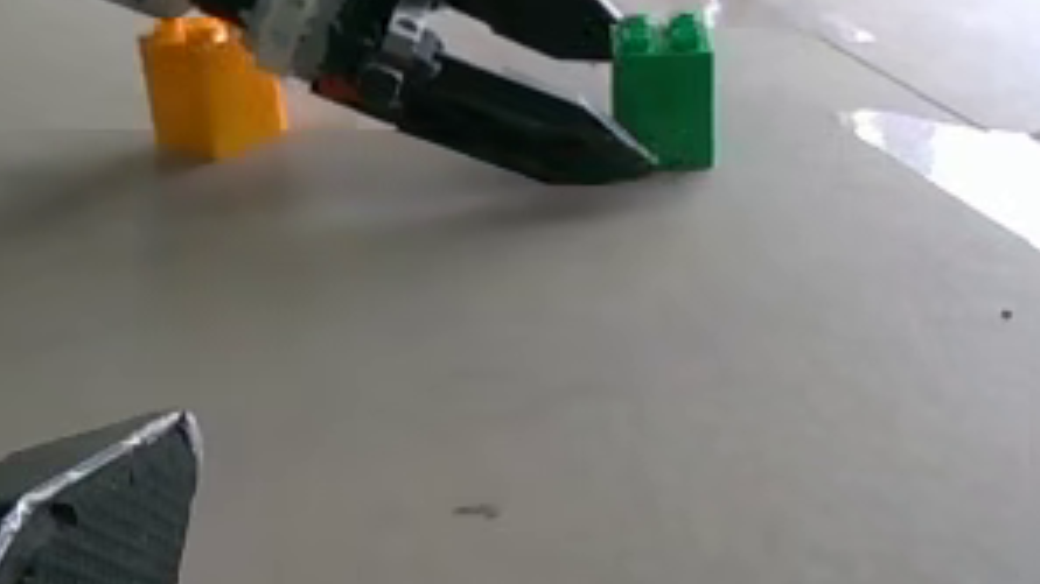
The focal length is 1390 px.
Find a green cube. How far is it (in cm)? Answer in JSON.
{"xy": [663, 61], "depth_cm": 40.5}
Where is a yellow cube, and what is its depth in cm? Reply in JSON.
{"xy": [211, 96], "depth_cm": 43.5}
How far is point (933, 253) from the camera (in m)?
0.364
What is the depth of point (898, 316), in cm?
33.5
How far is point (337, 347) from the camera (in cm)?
33.4
